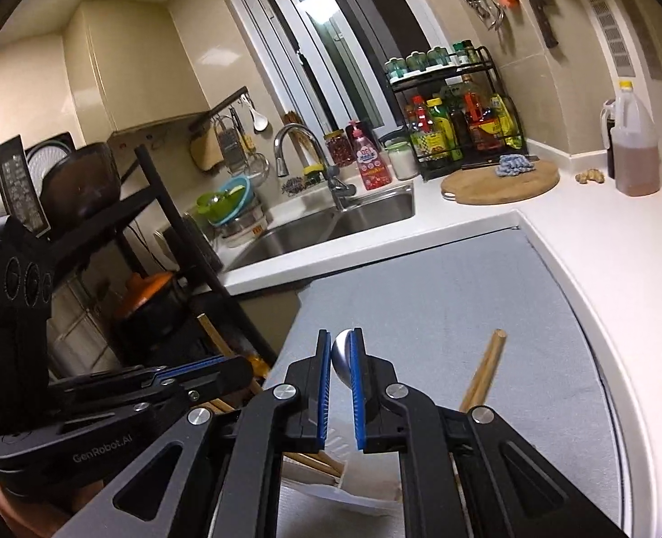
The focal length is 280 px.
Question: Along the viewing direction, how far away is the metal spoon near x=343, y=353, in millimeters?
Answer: It's roughly 112 mm from the lens.

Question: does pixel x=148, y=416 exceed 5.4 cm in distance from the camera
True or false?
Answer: true

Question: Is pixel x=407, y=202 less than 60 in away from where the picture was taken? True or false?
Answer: true

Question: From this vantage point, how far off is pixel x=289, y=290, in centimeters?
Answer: 75.8 cm or so.

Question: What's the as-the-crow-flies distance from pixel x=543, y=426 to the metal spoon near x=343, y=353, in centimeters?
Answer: About 26.4 cm, straight-line.

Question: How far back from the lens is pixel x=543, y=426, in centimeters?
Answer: About 19.0 cm from the camera.

